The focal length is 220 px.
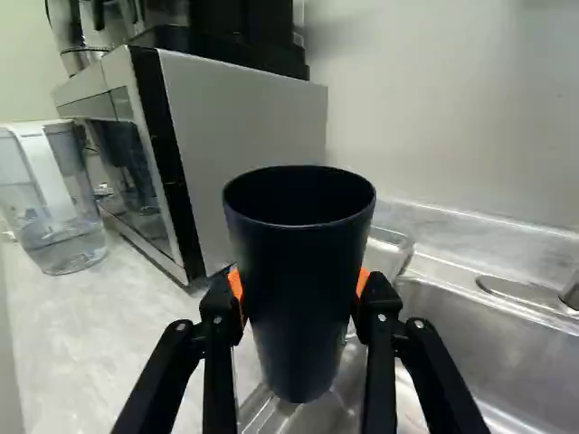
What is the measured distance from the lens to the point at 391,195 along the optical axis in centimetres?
51.5

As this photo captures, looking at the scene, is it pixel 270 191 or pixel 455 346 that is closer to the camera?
pixel 270 191

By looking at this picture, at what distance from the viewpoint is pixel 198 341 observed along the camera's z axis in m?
0.115

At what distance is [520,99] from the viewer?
34.1cm

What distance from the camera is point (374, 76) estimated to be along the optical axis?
45.5 cm

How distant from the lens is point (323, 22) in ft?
1.570

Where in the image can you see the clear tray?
[392,244]

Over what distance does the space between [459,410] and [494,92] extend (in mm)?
491

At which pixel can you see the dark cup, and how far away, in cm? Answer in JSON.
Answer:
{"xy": [299, 279], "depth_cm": 9.1}

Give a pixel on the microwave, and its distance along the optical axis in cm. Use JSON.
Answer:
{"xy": [245, 144], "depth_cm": 32.9}

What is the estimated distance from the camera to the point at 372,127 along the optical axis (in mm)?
492

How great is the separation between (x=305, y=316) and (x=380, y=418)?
1.82 inches

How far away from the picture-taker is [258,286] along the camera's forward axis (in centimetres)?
9.9

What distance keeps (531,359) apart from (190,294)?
21.07 inches

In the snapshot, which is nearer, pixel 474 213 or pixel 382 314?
pixel 382 314

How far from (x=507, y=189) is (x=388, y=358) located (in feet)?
1.527

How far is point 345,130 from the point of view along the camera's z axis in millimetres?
531

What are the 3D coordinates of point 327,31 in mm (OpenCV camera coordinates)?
(65, -441, 481)

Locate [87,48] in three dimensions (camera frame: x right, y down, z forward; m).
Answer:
(-0.423, -0.357, 0.410)

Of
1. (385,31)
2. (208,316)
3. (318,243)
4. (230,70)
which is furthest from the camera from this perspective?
(385,31)
